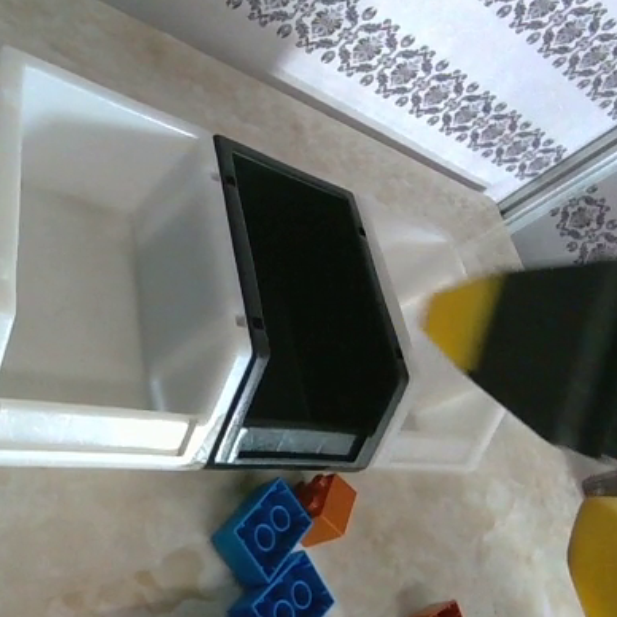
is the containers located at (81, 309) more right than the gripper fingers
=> no
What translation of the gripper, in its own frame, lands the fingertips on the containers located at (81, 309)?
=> left by 9.6 cm, down by 8.3 cm and forward by 23.3 cm
